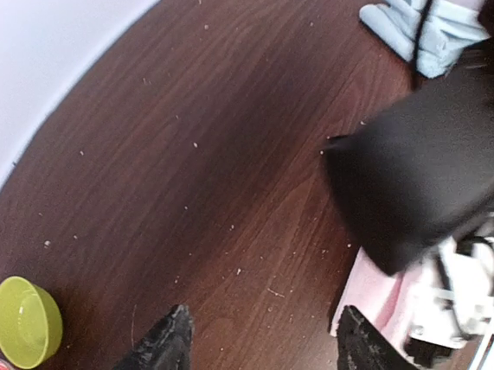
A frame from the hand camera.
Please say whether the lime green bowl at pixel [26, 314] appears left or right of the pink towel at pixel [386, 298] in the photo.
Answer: Left.
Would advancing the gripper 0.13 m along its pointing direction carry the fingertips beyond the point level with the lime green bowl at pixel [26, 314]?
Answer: Yes.
